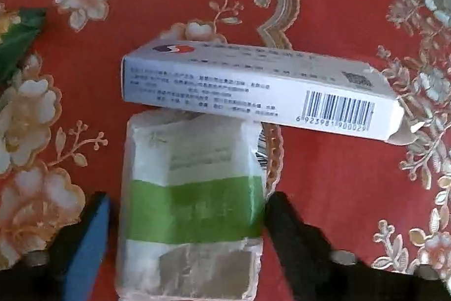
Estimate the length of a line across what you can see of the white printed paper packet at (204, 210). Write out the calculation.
Physical size ≈ 5.2 cm
Edges: (121, 205), (262, 215)
Size in pixels = sqrt((262 - 121)^2 + (215 - 205)^2) = 141 px
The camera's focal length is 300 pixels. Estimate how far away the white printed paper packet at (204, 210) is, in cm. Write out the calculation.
Depth = focal length * physical size / size in pixels = 300 * 5.2 / 141 = 11.1 cm
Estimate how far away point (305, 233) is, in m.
0.082
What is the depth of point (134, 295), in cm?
9.7
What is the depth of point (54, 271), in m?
0.069
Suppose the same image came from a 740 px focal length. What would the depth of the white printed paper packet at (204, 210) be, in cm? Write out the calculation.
Depth = focal length * physical size / size in pixels = 740 * 5.2 / 141 = 27.3 cm
